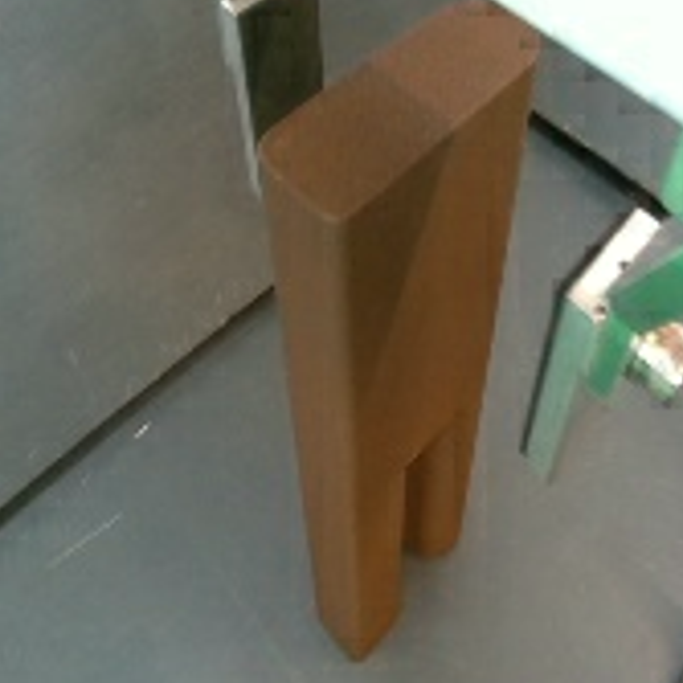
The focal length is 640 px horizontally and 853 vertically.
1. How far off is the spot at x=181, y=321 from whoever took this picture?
28.0 centimetres
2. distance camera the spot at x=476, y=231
14.0 centimetres
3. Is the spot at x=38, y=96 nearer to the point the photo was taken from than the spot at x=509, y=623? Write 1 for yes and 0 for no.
0
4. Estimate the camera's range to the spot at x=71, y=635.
22.7 centimetres
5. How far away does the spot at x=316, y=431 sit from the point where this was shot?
14.8 centimetres
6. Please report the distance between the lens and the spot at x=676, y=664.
21.0 centimetres
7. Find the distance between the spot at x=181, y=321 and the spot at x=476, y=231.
17.1 centimetres
